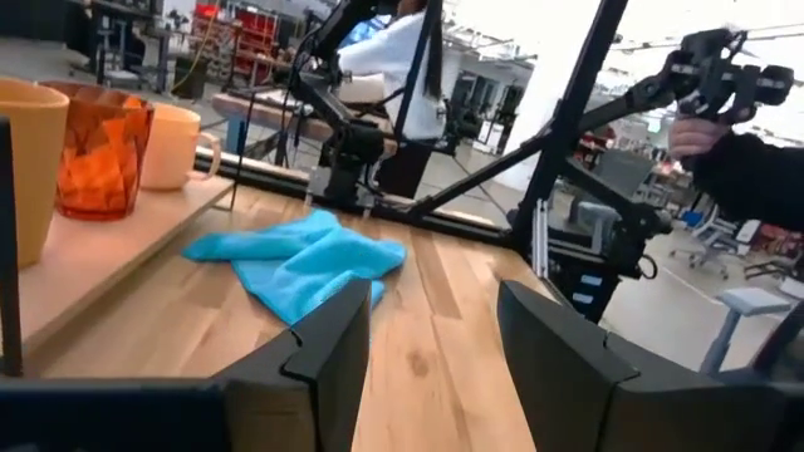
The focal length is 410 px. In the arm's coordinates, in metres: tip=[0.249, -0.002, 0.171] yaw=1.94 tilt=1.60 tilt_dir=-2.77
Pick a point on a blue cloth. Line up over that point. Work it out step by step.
Blue cloth: at (297, 259)
Spot straight below the gripper: below the picture
Offset right in the picture ~ -0.097 m
Offset up in the picture ~ 0.340 m
Picture right, in the arm's axes = (cos(yaw), sin(yaw)) = (cos(1.94), sin(1.94)) = (-0.361, 0.933)
Picture up, in the arm's axes = (-sin(yaw), cos(yaw)) = (-0.933, -0.361)
Move = offset right * picture right + offset up * picture up = -0.097 * (-0.361, 0.933) + 0.340 * (-0.933, -0.361) = (-0.282, -0.213) m
Goal = tip + move = (0.249, -0.002) + (-0.282, -0.213) = (-0.033, -0.215) m
Distance to move = sqrt((-0.282)**2 + (-0.213)**2) = 0.353 m
Lined up before the move (within 0.02 m)? 0.353 >= 0.02, so no
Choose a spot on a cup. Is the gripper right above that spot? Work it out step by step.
Cup: at (109, 117)
Spot straight below the gripper: below the picture
Offset right in the picture ~ -0.270 m
Offset up in the picture ~ 0.270 m
Picture right, in the arm's axes = (cos(yaw), sin(yaw)) = (cos(1.94), sin(1.94)) = (-0.361, 0.933)
Picture up, in the arm's axes = (-sin(yaw), cos(yaw)) = (-0.933, -0.361)
Move = offset right * picture right + offset up * picture up = -0.270 * (-0.361, 0.933) + 0.270 * (-0.933, -0.361) = (-0.154, -0.349) m
Goal = tip + move = (0.249, -0.002) + (-0.154, -0.349) = (0.095, -0.351) m
Distance to move = sqrt((-0.154)**2 + (-0.349)**2) = 0.381 m
Lined up (within 0.02 m)? 0.381 >= 0.02, so no
